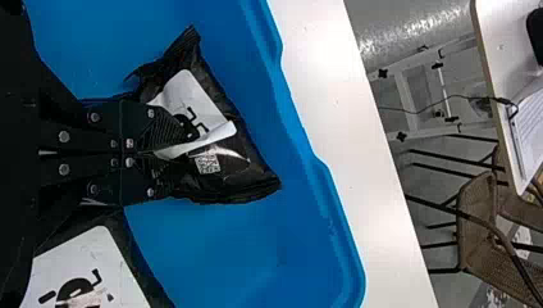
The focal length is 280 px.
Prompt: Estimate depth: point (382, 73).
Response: roughly 110.3 cm

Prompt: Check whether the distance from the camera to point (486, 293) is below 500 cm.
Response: yes

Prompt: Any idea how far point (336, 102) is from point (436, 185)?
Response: roughly 197.2 cm

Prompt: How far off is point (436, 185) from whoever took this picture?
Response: roughly 194.5 cm

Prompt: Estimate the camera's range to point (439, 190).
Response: roughly 197.2 cm

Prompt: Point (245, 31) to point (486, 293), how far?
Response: roughly 311.7 cm

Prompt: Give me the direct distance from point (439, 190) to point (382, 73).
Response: roughly 129.6 cm

